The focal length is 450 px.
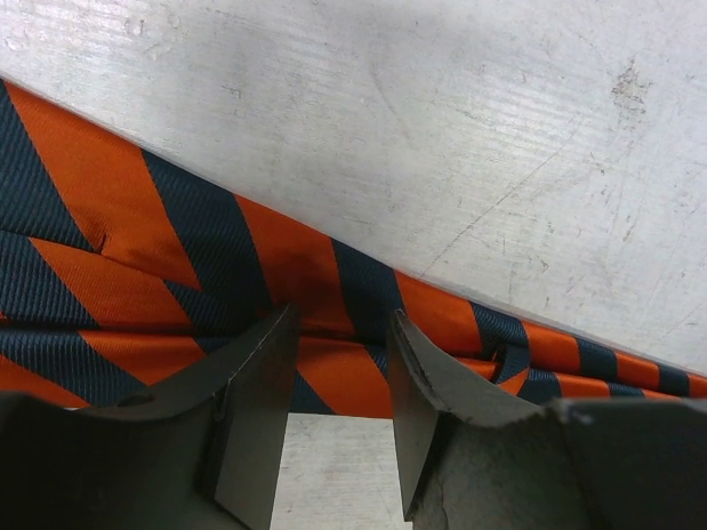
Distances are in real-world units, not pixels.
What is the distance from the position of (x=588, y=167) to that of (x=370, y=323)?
0.318 feet

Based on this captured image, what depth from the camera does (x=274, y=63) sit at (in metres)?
0.121

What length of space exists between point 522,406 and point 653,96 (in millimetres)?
142

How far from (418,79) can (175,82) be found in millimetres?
68

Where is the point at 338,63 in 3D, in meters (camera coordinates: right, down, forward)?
(-0.004, -0.056, 0.125)

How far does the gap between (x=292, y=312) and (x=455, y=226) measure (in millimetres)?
63

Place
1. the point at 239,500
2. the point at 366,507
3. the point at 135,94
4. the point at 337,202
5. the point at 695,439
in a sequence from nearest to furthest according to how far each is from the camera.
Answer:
the point at 695,439 → the point at 239,500 → the point at 135,94 → the point at 337,202 → the point at 366,507

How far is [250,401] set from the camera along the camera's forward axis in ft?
0.296

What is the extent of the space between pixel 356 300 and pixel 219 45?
8.7cm

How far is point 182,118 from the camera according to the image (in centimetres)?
12.0

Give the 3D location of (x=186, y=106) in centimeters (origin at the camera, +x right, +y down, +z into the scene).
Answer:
(-4.5, -4.2, 12.0)

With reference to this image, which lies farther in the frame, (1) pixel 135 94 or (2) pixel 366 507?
(2) pixel 366 507

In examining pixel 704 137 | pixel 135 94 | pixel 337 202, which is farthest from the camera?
pixel 704 137

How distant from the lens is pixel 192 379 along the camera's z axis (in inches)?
3.35

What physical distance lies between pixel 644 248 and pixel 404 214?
11.0 cm

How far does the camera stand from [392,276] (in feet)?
0.514

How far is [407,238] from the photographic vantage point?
0.154 metres

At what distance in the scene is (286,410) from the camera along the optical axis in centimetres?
13.1

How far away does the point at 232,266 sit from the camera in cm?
13.8

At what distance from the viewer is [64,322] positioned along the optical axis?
0.432 ft

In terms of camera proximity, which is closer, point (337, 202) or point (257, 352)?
point (257, 352)

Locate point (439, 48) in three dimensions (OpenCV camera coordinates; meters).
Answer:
(0.025, -0.063, 0.130)

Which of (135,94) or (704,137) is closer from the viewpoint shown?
(135,94)
